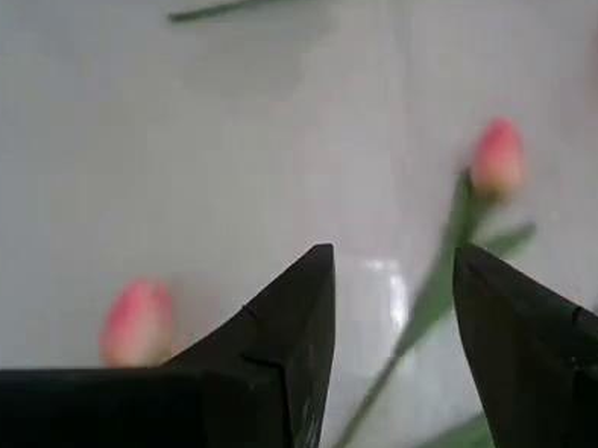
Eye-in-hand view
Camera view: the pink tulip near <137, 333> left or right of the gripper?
left
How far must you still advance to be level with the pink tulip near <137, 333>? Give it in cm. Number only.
9.3
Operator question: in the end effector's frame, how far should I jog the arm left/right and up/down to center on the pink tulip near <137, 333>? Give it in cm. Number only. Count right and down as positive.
[-10.9, 9.0]
